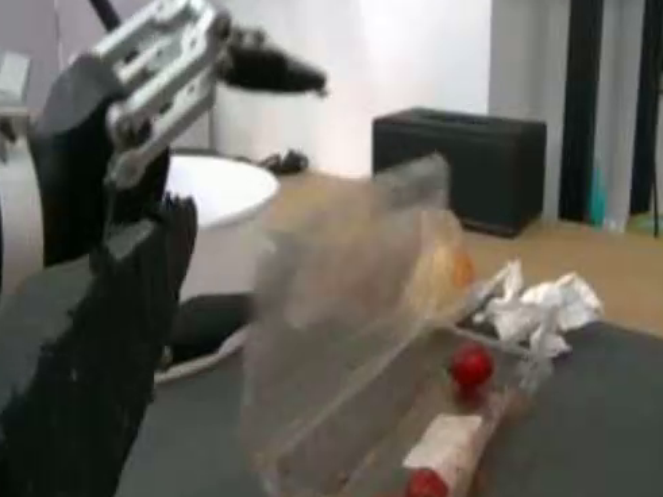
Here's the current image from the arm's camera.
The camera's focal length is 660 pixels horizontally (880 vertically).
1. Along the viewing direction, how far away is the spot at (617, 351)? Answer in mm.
about 559 mm
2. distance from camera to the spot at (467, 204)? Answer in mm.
about 811 mm
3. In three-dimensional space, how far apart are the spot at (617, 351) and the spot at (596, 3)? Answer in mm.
about 487 mm
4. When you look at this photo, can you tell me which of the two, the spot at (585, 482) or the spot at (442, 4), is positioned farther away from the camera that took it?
the spot at (442, 4)
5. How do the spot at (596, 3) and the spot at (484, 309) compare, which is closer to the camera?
the spot at (484, 309)
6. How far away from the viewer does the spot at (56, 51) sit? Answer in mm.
about 1401 mm
